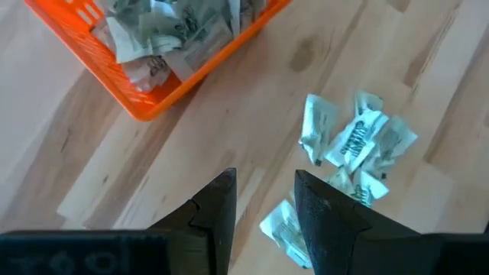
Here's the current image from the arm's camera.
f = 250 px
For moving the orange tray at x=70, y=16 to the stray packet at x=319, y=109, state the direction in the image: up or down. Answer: Down.
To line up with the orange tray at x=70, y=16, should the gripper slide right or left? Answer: Left.
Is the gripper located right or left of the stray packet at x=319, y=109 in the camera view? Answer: Left.
